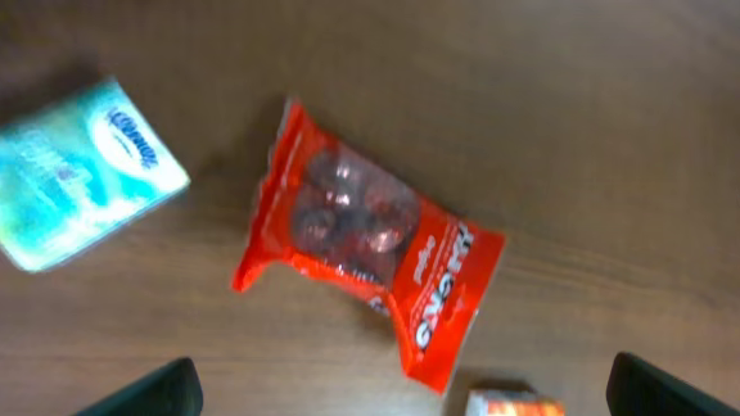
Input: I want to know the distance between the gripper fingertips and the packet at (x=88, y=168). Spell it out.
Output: one hundred seventy-three millimetres
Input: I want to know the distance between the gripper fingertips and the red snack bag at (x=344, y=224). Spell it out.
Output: one hundred forty-two millimetres
